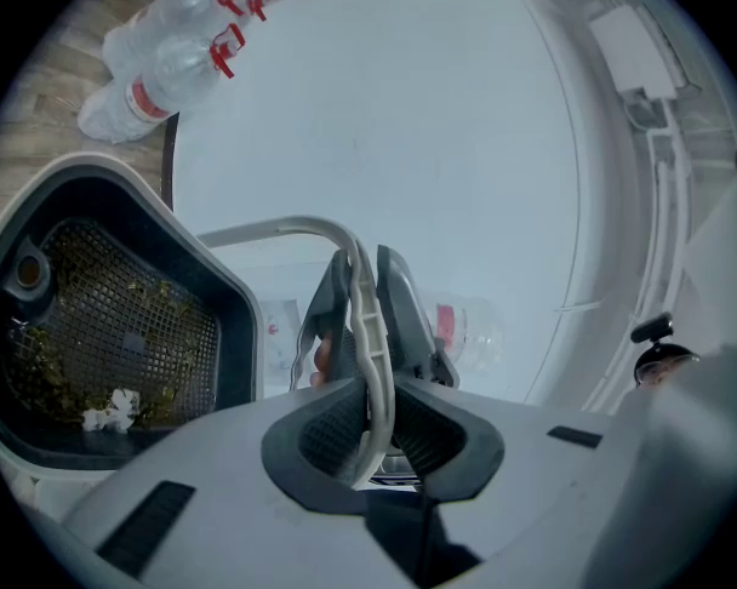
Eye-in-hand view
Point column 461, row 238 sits 46 centimetres from the camera.
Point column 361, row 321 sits 11 centimetres from the camera.
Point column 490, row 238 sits 46 centimetres from the camera.
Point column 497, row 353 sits 51 centimetres from the camera.
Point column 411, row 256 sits 47 centimetres from the camera.
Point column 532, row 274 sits 48 centimetres from the camera.
